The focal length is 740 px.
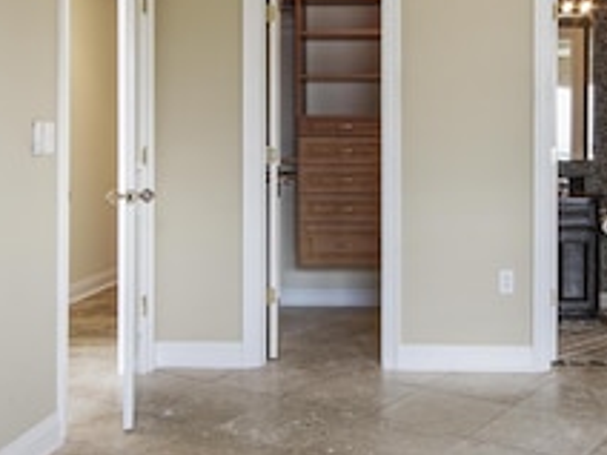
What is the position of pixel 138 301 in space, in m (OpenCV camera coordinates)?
(-0.75, 0.32, 3.74)

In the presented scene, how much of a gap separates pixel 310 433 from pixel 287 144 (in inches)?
98.8

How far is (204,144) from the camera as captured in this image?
389 centimetres

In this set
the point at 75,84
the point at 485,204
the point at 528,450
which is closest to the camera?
the point at 528,450

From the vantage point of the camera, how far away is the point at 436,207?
3725mm

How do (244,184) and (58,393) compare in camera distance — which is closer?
(58,393)

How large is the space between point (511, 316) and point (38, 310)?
7.14 ft

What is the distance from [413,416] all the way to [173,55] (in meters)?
2.12

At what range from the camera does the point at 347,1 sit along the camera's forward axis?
496 centimetres

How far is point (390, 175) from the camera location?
372 centimetres

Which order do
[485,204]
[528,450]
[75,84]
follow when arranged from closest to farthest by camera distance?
1. [528,450]
2. [485,204]
3. [75,84]

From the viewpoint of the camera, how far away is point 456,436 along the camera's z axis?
3032 mm

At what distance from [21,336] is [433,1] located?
2.34 metres

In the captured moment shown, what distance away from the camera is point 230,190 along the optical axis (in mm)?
3893

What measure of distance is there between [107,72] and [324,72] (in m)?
1.83

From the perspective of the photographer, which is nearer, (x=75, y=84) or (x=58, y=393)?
(x=58, y=393)

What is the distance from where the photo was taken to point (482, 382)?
363 centimetres

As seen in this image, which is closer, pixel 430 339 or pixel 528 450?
pixel 528 450

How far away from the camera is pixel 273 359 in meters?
4.08

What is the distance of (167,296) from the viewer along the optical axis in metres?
4.03

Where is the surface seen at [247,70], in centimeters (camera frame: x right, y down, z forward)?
(-27, -82, 376)

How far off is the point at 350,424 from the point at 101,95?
362cm

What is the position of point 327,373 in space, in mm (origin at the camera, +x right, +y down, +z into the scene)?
(149, 696, 3833)
